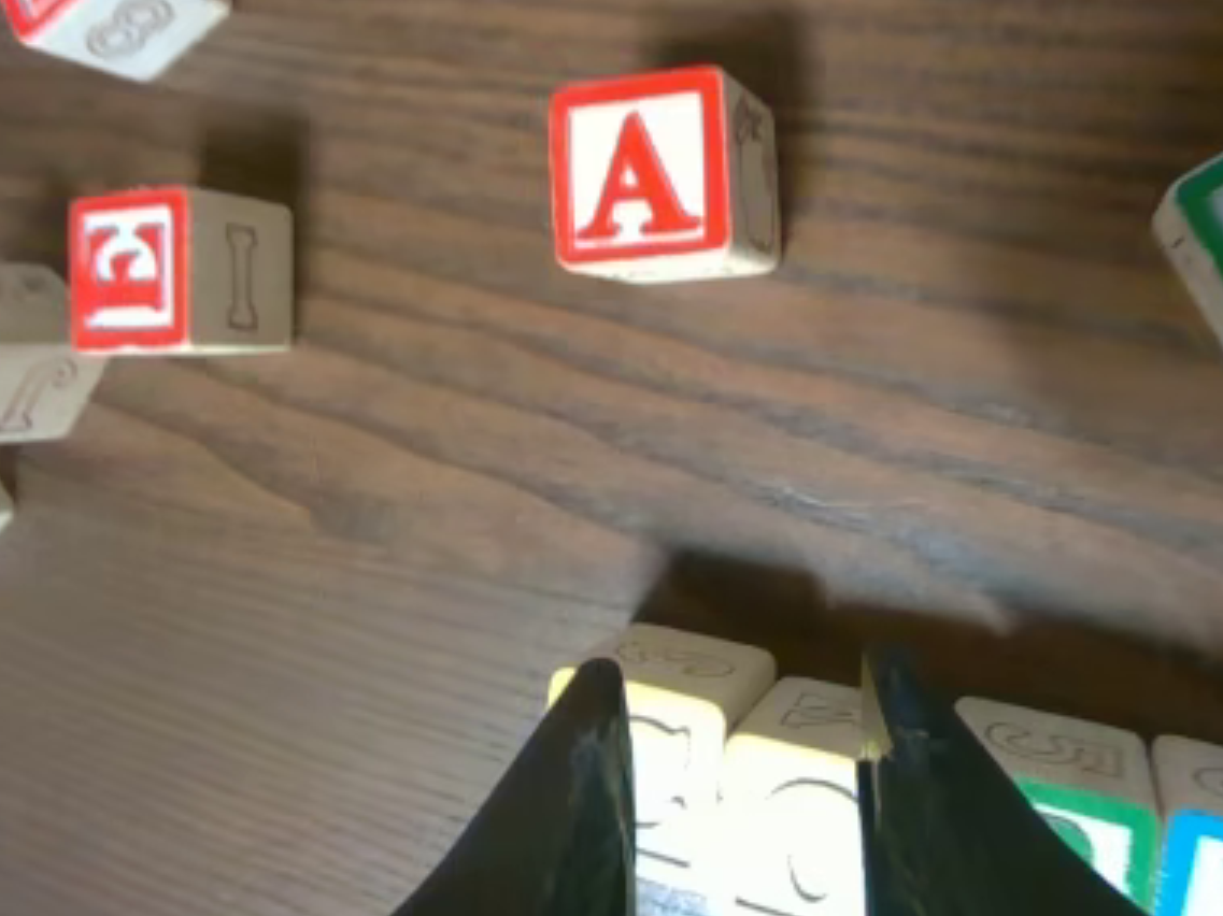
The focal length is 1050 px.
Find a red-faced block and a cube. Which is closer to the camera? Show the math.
Red-faced block: at (182, 249), depth ≈ 19.2 cm
Cube: at (663, 137), depth ≈ 16.2 cm
Compare the depths: 16.2 < 19.2
Closer: cube
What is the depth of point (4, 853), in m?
0.25
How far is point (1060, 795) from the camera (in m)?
0.14
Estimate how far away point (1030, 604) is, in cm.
17.2
